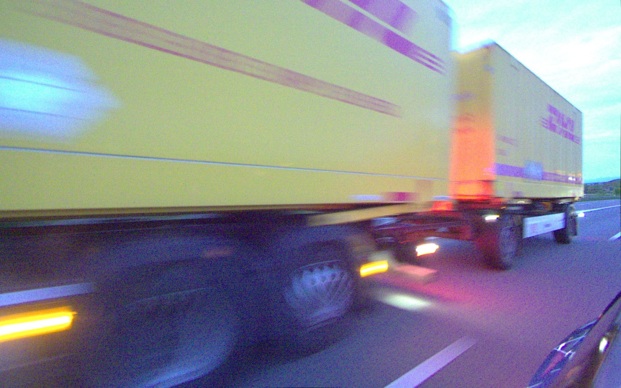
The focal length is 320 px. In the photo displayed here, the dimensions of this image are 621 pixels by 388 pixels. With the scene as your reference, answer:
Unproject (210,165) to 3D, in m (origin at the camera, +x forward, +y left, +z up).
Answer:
(2.15, 0.65, 0.16)

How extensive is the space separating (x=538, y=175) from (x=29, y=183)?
27.5ft

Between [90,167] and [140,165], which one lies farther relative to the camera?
[140,165]

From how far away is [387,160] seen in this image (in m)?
3.48

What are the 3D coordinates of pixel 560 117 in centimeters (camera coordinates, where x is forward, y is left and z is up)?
(813, -642, 177)

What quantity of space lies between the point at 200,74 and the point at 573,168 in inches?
426

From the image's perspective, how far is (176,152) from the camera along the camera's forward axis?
2023mm

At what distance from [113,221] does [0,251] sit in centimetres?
64

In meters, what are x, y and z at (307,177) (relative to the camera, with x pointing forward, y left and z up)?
(2.75, -0.01, 0.11)

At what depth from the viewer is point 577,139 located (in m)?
9.35

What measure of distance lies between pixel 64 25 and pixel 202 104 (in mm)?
772

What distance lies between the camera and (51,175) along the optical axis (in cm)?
161

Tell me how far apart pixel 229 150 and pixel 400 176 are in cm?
210

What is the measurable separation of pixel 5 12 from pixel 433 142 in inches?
157

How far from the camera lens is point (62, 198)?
1629 millimetres

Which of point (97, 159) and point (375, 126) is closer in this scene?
point (97, 159)

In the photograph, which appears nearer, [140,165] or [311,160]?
[140,165]

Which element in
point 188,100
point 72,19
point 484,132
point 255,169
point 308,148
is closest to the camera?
point 72,19

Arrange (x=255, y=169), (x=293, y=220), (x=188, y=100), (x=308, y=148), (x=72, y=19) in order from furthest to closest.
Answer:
(x=293, y=220)
(x=308, y=148)
(x=255, y=169)
(x=188, y=100)
(x=72, y=19)

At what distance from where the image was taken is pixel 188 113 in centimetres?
204

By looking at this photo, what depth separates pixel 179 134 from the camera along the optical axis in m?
2.00

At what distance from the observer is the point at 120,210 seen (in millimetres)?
1860

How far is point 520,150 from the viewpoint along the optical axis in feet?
20.7
